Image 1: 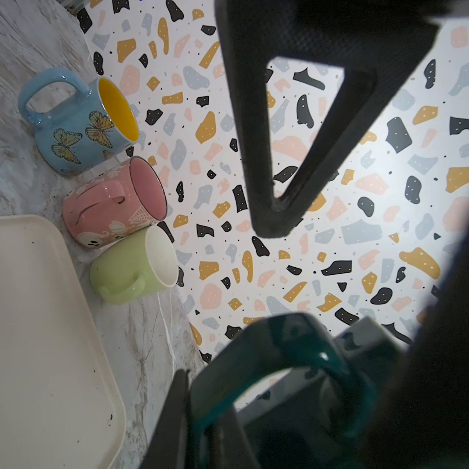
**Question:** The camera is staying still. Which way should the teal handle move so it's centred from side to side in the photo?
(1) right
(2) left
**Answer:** 1

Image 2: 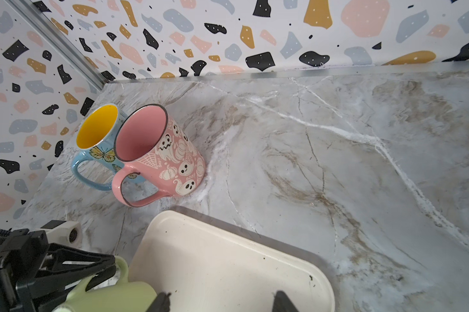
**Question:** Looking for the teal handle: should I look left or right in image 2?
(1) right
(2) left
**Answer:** 2

